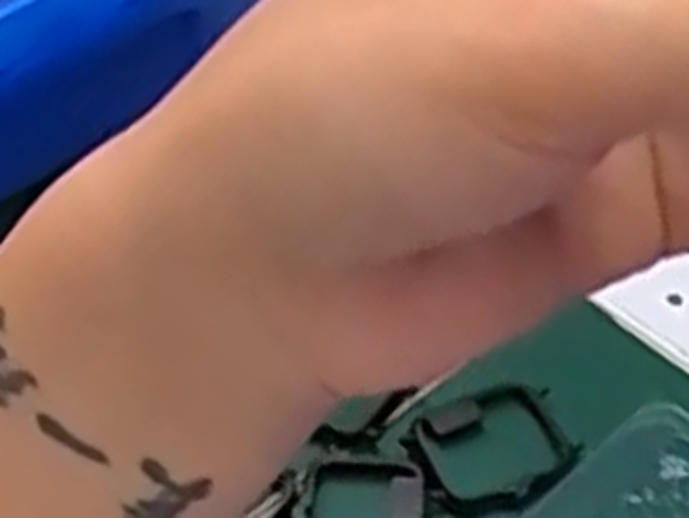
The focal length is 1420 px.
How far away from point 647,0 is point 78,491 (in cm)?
12.2

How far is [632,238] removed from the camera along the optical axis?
0.203 metres

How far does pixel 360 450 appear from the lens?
0.411 meters

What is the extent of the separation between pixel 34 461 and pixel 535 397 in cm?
23.5

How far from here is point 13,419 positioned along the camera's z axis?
0.701 ft

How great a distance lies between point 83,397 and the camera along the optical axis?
20.1 cm

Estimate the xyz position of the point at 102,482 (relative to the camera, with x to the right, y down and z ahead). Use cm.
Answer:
(-3.7, 3.4, 21.4)

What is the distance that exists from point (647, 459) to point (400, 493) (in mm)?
72

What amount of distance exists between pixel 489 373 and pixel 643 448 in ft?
0.174

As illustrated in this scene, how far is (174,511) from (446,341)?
5.4cm

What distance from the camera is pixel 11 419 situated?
0.701ft

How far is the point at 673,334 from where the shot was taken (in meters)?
0.446

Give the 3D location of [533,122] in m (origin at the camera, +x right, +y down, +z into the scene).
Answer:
(0.020, -0.014, 0.149)

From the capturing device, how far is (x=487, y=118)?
148 mm

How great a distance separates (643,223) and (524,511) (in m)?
0.207

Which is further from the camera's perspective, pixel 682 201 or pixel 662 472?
pixel 662 472

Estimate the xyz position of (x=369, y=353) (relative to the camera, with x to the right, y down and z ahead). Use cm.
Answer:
(0.3, 1.3, 19.0)

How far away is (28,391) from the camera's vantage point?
208 mm

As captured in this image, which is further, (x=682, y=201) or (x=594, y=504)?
(x=594, y=504)

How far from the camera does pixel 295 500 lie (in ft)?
1.321
